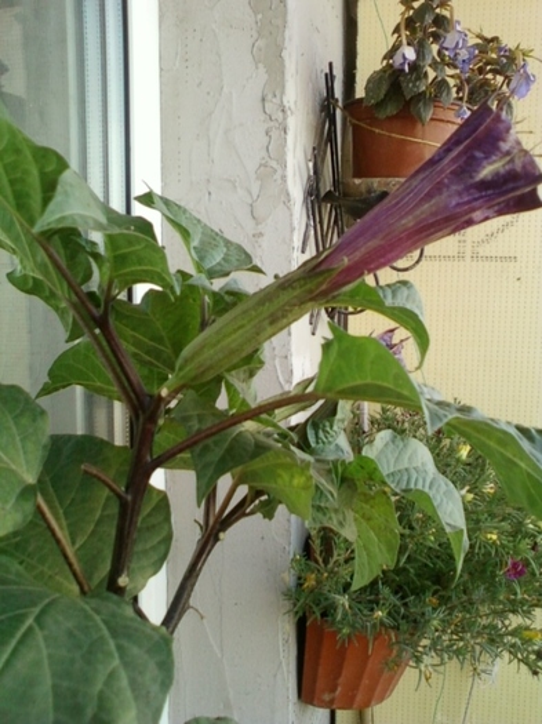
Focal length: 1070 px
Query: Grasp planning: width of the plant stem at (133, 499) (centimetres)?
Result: ~0.8 cm
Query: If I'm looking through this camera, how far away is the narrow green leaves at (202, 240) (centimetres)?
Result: ~51.0 cm
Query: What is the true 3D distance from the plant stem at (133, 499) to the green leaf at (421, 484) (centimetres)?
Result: ~13.1 cm
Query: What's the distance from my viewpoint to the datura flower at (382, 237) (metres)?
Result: ~0.425 m
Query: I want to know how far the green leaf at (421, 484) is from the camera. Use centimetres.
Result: ~48.6 cm
